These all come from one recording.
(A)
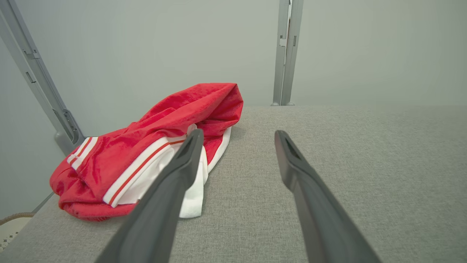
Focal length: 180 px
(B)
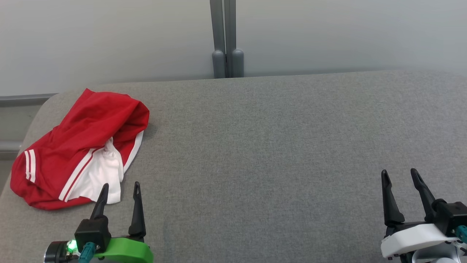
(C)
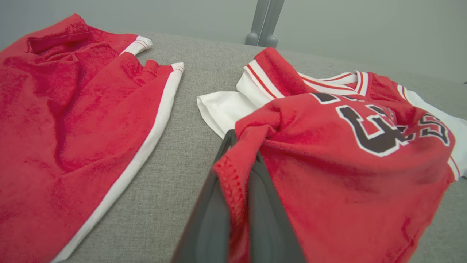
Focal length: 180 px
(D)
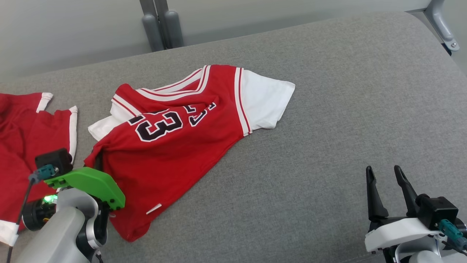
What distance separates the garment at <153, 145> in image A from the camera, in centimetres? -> 22.9
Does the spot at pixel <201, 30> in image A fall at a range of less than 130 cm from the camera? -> Yes.
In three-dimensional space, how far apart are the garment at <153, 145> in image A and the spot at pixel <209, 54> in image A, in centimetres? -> 55.1
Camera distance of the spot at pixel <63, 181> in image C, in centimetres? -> 12.2
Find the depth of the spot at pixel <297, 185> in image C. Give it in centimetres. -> 12.5
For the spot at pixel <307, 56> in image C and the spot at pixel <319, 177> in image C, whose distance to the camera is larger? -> spot at pixel <307, 56> in image C
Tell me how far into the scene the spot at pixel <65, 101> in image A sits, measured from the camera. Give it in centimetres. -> 83.9
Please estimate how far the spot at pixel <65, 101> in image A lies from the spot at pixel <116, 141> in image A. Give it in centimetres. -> 87.1
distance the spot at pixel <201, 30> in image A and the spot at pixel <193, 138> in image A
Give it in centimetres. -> 66.2
